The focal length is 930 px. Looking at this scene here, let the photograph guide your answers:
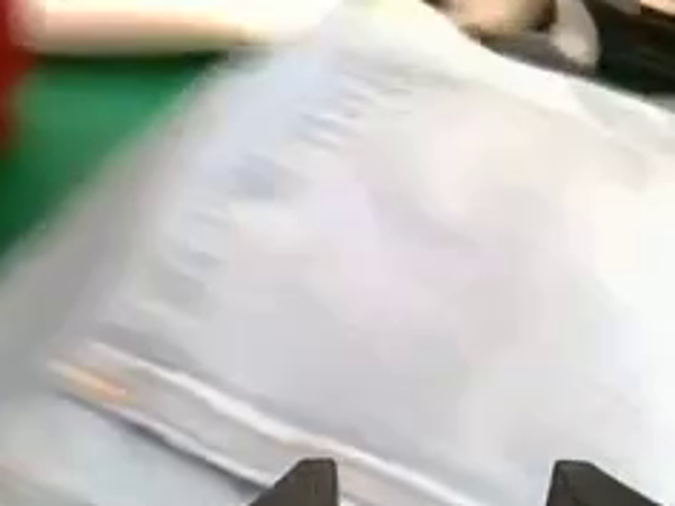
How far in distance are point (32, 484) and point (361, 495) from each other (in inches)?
2.68

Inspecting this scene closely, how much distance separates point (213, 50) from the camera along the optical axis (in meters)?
0.453

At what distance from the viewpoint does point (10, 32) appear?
33.7cm

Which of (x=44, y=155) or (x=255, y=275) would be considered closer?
(x=255, y=275)

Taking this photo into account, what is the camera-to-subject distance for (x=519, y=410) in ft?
0.667

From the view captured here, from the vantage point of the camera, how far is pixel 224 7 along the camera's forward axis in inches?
17.75

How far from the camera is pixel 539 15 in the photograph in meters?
0.516

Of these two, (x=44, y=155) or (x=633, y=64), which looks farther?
(x=633, y=64)

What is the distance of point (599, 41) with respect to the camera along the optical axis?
1.701 ft

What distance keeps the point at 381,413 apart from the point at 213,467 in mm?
39

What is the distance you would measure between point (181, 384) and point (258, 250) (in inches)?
1.62

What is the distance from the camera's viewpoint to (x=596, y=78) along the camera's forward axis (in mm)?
513

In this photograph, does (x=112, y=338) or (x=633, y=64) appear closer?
(x=112, y=338)

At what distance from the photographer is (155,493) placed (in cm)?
18.8

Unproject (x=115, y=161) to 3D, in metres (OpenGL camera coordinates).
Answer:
(-0.092, 0.037, -0.387)

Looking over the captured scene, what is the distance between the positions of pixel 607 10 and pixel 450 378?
36.4 centimetres

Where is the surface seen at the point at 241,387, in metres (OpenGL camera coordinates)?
(-0.021, -0.030, -0.202)
